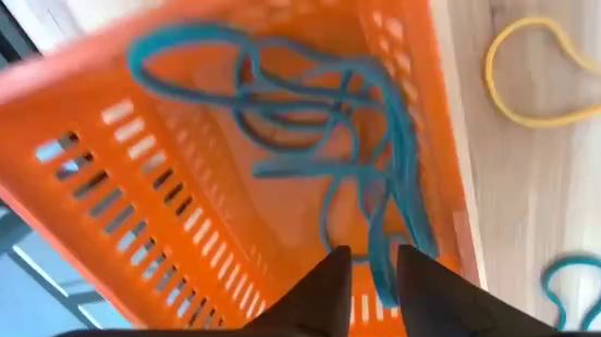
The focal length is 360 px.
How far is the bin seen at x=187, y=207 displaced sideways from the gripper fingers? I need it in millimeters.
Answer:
left: 73 mm
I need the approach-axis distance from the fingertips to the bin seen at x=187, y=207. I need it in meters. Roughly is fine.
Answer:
approximately 0.04 m
